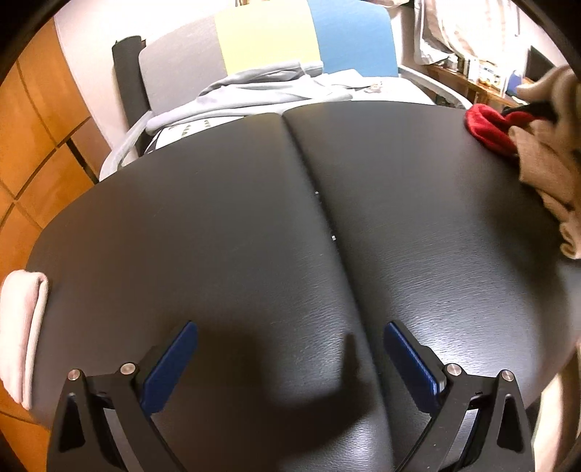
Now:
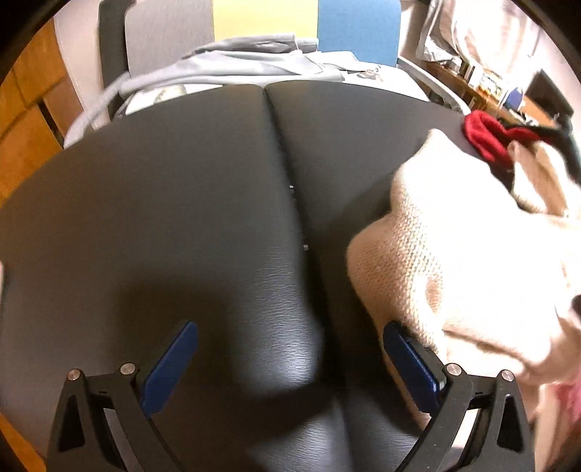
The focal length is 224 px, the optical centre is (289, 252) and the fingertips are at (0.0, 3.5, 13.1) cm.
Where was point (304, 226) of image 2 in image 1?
[333, 230]
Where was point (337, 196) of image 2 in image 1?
[360, 202]
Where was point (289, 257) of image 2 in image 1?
[318, 259]
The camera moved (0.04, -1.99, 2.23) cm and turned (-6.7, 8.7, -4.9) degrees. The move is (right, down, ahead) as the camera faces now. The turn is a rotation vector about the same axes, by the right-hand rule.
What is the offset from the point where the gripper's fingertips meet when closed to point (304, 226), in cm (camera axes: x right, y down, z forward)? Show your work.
Match in image 1: (333, 230)
Lens distortion: small
Corrected for the turn = (333, 230) rotated by (6.7, -8.7, 4.9) degrees = (302, 206)
Parallax in y = 206 − 226 = -20 px
Pixels from centre = 206 − 252 = -46 px
Depth = (focal length × move down − pixels from centre × move ahead) / parallax = (224 × (-1.99) − (-46) × 2.23) / (-20) = (-445.76 − (-102.58)) / (-20) = -343.18 / (-20) = 17.2 cm
Right of the camera = (x − centre x) × depth / focal length = (304 − 289) × 17.2 / 224 = 1.2 cm
Down from the camera = (y − centre y) × depth / focal length = (226 − 252) × 17.2 / 224 = -2.0 cm
From the fingertips = (right, down, depth) − fingertips = (1.2, -2.0, 17.2) − (0.0, 3.5, 13.1) = (1.2, -5.5, 4.1) cm
Between the fingers? no
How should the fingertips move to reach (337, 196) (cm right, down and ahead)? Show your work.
Match in image 1: (360, 202)
Lens distortion: too large to triangulate
Depth by eye ≈ 19.1 cm
Right of the camera ≈ 4.2 cm
Down from the camera ≈ -4.9 cm
From the fingertips = (right, down, depth) − fingertips = (4.2, -4.9, 19.1) − (0.0, 3.5, 13.1) = (4.2, -8.4, 6.0) cm
Between the fingers? no
